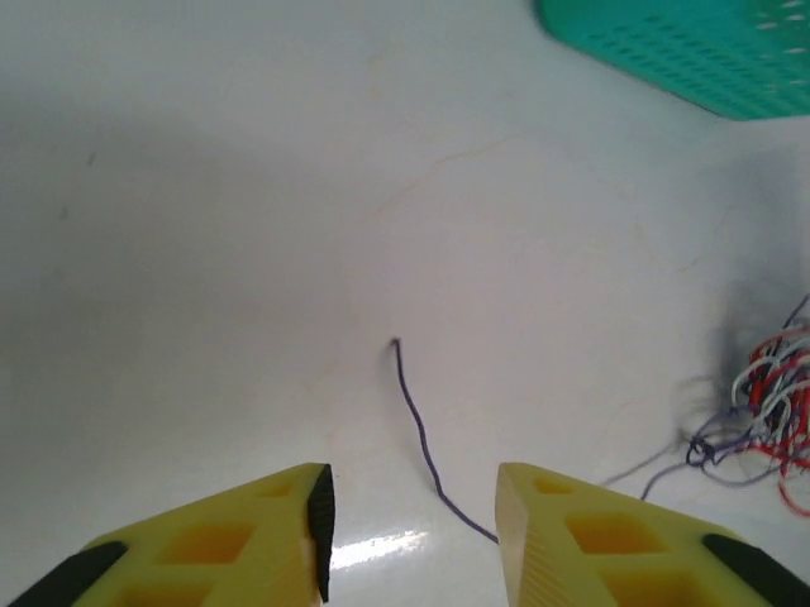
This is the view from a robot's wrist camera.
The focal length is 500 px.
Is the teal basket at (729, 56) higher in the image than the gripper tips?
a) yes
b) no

a

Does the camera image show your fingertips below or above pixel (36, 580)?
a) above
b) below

a

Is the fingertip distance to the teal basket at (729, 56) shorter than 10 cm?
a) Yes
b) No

b

